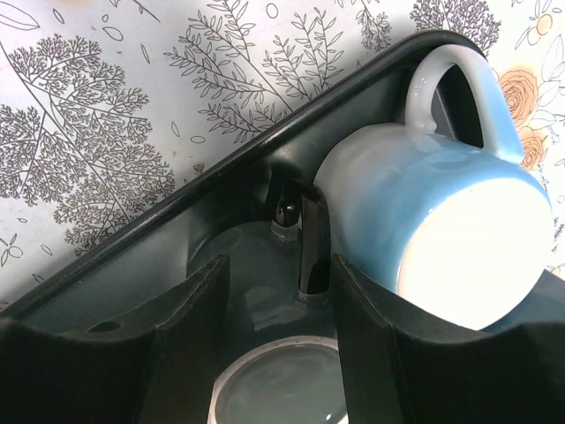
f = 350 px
1. For the black tray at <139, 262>, what's the left/right correction for the gripper? [m]
It's 0.081 metres left.
2. For the light blue mug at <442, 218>, what's the left/right correction for the gripper? [m]
It's 0.059 metres right.
3. Along the approach vector, what's the offset from the TCP to the black tray? [m]
Approx. 0.026 metres.
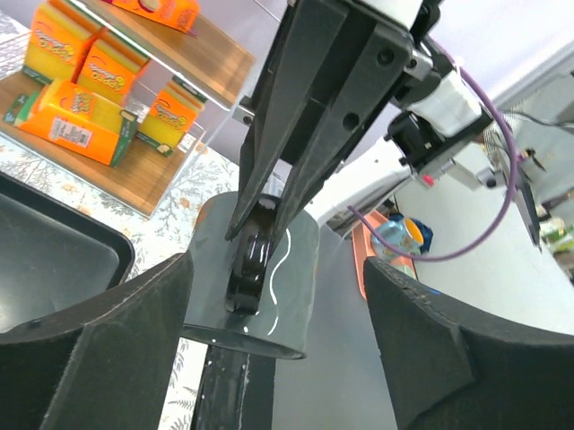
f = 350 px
4. For the tray at <63, 257>, what's the left/right correction for the gripper? [m]
It's 0.283 metres left.
5. Along the approach vector, what's the offset from the TCP to the tray at <63, 257>? [m]
Approx. 0.168 metres.
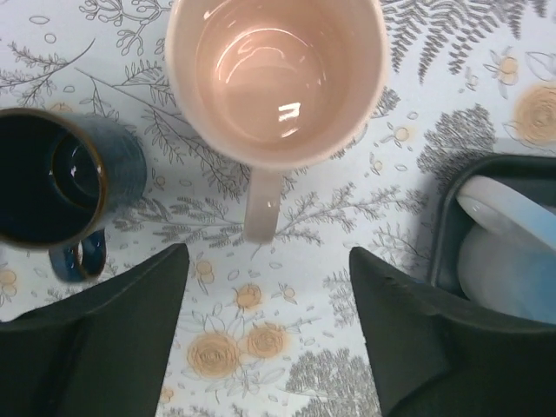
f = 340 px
6. For the dark mug, what's the left/right correction for the gripper? [m]
It's 0.123 metres left.
7. Along the approach vector, what's the offset from the TCP to the tray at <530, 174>? [m]
Approx. 0.084 metres.
